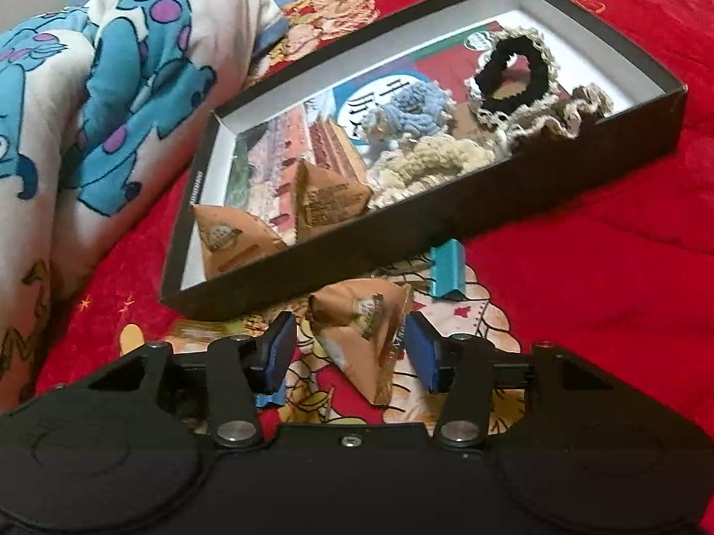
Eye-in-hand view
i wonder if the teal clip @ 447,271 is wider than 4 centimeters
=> No.
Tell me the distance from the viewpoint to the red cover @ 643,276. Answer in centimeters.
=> The camera is 13.2 centimeters from the red cover @ 643,276.
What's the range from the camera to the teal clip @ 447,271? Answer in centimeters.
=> Maybe 17.7 centimeters.
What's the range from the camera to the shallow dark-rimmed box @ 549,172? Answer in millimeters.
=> Estimated at 157 millimeters.
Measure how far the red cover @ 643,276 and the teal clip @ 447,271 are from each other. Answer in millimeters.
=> Roughly 96 millimeters.
